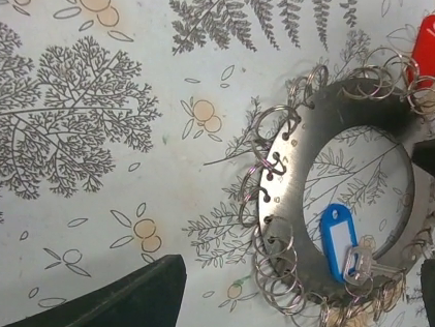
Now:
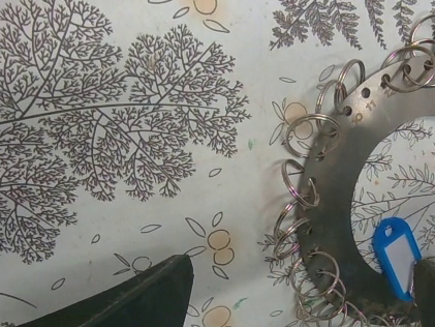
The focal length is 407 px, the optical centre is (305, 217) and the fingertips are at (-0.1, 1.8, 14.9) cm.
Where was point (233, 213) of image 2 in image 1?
[156, 203]
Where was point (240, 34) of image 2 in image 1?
[143, 42]
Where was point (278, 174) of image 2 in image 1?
[193, 165]
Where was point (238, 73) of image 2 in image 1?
[145, 77]
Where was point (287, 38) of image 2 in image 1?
[188, 44]
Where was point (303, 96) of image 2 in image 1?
[208, 94]
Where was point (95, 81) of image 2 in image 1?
[10, 89]
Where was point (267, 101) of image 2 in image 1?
[175, 100]
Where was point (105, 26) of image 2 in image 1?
[15, 40]
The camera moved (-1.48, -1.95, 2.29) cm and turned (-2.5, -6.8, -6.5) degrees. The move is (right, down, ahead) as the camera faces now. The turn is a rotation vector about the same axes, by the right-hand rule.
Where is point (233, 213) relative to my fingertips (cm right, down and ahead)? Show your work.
Same point in image 1: (156, 203)
Lens distortion: small
With the camera's turn undone = (156, 203) rotated by (2.5, 6.8, 6.5) degrees = (212, 172)
Disparity in y = 172 - 213 = -41 px
Pixels from centre = 172 - 217 = -45 px
Depth = (focal length * move down - pixels from centre * move ahead) / disparity = (407 * (-1.95) - (-45) * 2.29) / (-41) = (-793.65 - (-103.05)) / (-41) = -690.6 / (-41) = 16.8 cm
Right of the camera = (x - centre x) * depth / focal length = (233 - 305) * 16.8 / 407 = -3.0 cm
Down from the camera = (y - centre y) * depth / focal length = (213 - 217) * 16.8 / 407 = -0.2 cm
From the fingertips = (right, down, depth) - fingertips = (-3.0, -0.2, 16.8) - (-0.1, 1.8, 14.9) = (-2.9, -2.0, 1.9) cm
Between the fingers? no
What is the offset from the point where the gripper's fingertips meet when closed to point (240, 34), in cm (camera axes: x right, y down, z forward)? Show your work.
Same point in image 1: (143, 42)
Lens distortion: small
With the camera's turn undone = (143, 42) rotated by (2.5, 6.8, 6.5) degrees = (215, 13)
Disparity in x = 215 - 240 = -25 px
Pixels from centre = 215 - 305 = -90 px
Depth = (focal length * move right - pixels from centre * move ahead) / disparity = (407 * (-1.48) - (-90) * 2.29) / (-25) = (-602.36 - (-206.1)) / (-25) = -396.26 / (-25) = 15.9 cm
Right of the camera = (x - centre x) * depth / focal length = (240 - 305) * 15.9 / 407 = -2.5 cm
Down from the camera = (y - centre y) * depth / focal length = (34 - 217) * 15.9 / 407 = -7.1 cm
From the fingertips = (right, down, depth) - fingertips = (-2.5, -7.1, 15.9) - (-0.1, 1.8, 14.9) = (-2.4, -8.9, 1.0) cm
Between the fingers? no
